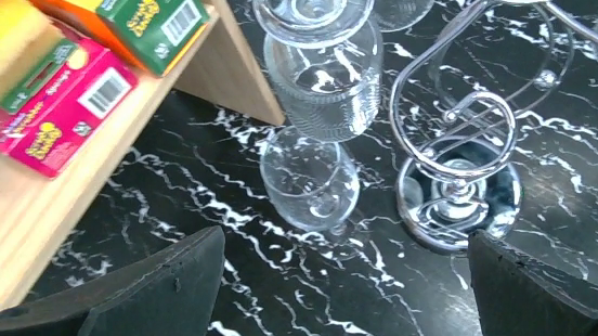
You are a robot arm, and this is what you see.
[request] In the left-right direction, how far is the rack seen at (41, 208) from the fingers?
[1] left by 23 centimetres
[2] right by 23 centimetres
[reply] 1
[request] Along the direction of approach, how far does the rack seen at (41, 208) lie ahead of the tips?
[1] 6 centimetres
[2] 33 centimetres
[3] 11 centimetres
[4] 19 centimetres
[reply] 3
